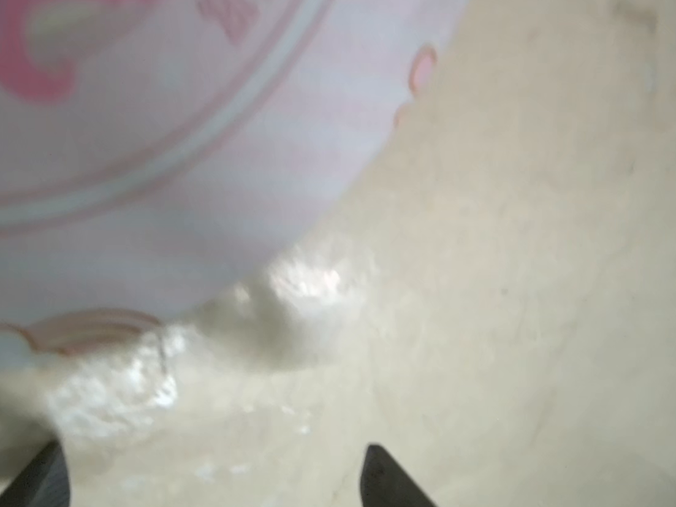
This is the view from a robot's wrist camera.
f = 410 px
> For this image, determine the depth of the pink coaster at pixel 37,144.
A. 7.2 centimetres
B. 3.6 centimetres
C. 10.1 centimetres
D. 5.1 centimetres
D
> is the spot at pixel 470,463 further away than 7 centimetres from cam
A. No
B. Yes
B
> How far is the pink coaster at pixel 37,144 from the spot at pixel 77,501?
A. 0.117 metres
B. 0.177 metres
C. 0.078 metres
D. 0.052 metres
C
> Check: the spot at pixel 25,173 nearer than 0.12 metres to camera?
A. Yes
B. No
A
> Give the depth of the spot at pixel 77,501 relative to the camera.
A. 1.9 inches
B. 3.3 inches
B
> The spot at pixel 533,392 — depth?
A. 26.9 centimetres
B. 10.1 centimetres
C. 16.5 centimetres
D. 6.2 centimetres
C
